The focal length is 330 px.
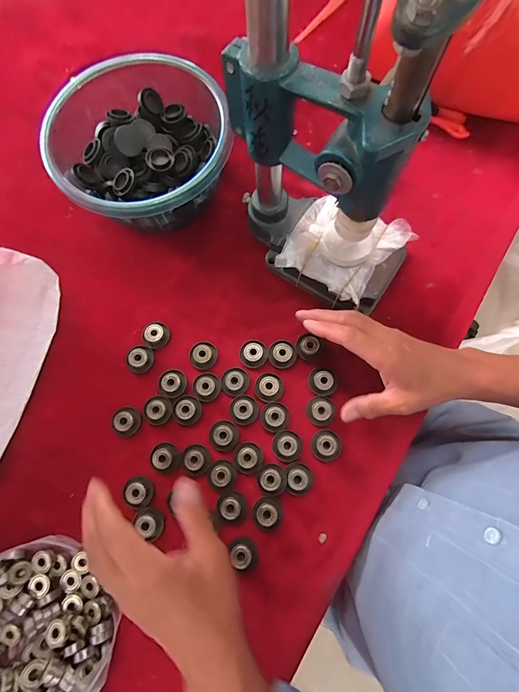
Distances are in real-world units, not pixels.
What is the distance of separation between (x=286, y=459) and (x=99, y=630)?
241 millimetres

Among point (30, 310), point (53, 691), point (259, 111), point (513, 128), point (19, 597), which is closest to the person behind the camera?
point (259, 111)

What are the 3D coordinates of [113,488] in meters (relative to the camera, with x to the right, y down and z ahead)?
(-0.161, 0.157, 0.367)

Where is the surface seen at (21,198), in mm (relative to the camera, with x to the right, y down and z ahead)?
(-343, -212, 480)

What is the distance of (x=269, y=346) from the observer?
15.58 inches

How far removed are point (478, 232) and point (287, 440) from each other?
14.54 inches

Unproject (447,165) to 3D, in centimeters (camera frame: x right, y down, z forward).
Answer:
(25.7, -24.6, 45.3)

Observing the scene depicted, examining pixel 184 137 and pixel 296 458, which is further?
pixel 184 137

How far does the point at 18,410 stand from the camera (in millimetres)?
379

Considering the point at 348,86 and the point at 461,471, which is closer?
the point at 348,86

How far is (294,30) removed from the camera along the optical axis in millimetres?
528

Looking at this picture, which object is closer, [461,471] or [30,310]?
[461,471]

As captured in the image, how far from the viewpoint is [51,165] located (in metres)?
0.367

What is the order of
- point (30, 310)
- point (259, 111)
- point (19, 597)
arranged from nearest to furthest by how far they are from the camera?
point (259, 111) < point (19, 597) < point (30, 310)

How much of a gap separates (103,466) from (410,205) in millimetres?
502

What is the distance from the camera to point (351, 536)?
0.352 metres

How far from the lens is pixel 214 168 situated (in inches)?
14.35

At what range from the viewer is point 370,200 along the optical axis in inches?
11.34

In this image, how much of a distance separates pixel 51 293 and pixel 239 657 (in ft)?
1.360

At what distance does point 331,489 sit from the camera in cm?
36.1

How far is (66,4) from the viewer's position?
0.548m

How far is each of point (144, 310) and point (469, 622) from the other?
407 millimetres

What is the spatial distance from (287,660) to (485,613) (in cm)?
21.4
